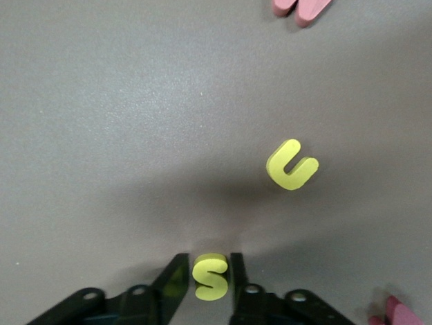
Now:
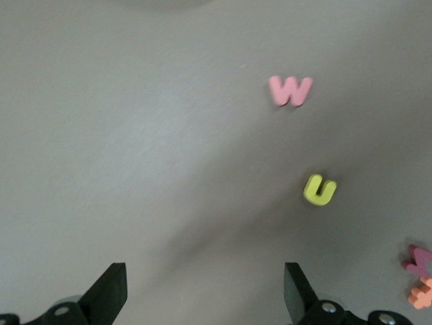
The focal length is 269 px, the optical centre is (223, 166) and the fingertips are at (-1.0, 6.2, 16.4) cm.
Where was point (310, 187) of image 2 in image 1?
[281, 153]
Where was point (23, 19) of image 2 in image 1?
out of view
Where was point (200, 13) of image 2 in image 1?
out of view
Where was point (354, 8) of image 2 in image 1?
out of view
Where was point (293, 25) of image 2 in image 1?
out of view
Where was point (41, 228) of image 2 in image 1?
out of view
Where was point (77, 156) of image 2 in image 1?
out of view
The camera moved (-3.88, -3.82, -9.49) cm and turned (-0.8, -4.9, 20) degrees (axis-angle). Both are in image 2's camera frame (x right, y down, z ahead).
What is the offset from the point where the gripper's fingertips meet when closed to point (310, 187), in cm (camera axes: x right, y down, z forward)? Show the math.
Same point in image 1: (281, 153)
Lens distortion: small
With the camera's turn undone = (281, 153) rotated by (0.8, 4.9, -20) degrees = (296, 125)
Shift in y = 125 − 187 = -62 px
Pixels from centre = 125 − 166 = -41 px
Depth = (focal length × move down − pixels from centre × move ahead) / shift = (269 × (-3.82) − (-41) × (-9.49)) / (-62) = (-1027.58 − 389.09) / (-62) = -1416.67 / (-62) = 22.8 cm
Right of the camera = (x − centre x) × depth / focal length = (310 − 223) × 22.8 / 269 = 7.4 cm
Down from the camera = (y − centre y) × depth / focal length = (187 − 166) × 22.8 / 269 = 1.8 cm
From the fingertips = (right, down, depth) − fingertips = (7.4, 1.8, 22.8) − (-1.0, 6.2, 16.4) = (8.4, -4.4, 6.4) cm
Between the fingers? no
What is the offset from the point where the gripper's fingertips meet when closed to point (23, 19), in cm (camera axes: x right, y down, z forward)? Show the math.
Same point in image 1: out of view, so can't triangulate
Depth by eye ≈ 22.6 cm
Right of the camera ≈ -17.0 cm
Down from the camera ≈ -12.4 cm
From the fingertips = (right, down, depth) − fingertips = (-17.0, -12.4, 22.6) − (-1.0, 6.2, 16.4) = (-16.0, -18.6, 6.2) cm
Between the fingers? no
